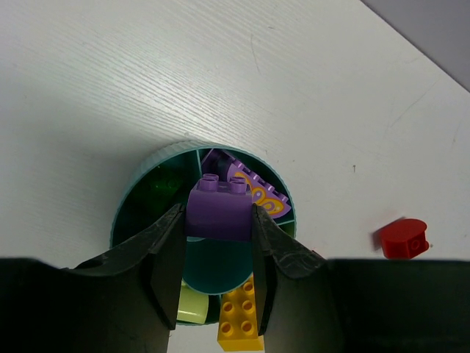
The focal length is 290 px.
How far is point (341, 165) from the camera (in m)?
0.362
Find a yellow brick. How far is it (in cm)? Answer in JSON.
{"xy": [237, 336], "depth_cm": 21.0}
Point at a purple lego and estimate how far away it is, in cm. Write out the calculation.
Position in the image: (219, 205)
Edge pixels: (187, 204), (250, 209)
Span in the image = sqrt((250 - 187)**2 + (209 - 204)**2) = 63 px
Physical span ~ 3.0 cm
Depth = focal length * physical span / span in the image = 290 * 3.0 / 63 = 13.8 cm
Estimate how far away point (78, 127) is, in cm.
26.7
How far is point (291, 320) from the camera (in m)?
0.061
